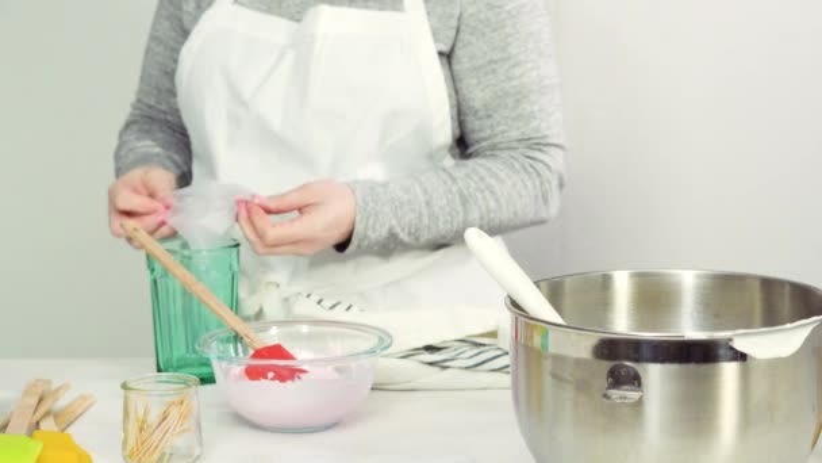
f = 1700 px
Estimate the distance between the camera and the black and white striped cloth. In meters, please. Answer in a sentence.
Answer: The distance from the camera to the black and white striped cloth is 1.5 metres.
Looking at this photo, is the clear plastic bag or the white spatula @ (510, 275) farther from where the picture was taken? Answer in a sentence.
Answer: From the camera's viewpoint, the farther of the clear plastic bag and the white spatula @ (510, 275) is the clear plastic bag.
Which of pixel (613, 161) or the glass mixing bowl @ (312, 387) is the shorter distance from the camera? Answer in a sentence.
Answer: Between the glass mixing bowl @ (312, 387) and pixel (613, 161), the nearer to the camera turns out to be the glass mixing bowl @ (312, 387).
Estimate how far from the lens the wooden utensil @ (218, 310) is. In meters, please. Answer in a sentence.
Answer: The camera is separated from the wooden utensil @ (218, 310) by 1.5 metres.
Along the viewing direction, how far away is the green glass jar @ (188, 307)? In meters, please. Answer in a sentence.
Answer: From the lens, the green glass jar @ (188, 307) is about 1.6 metres away.
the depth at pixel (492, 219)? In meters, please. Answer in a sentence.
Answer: From the lens, pixel (492, 219) is about 1.7 metres away.
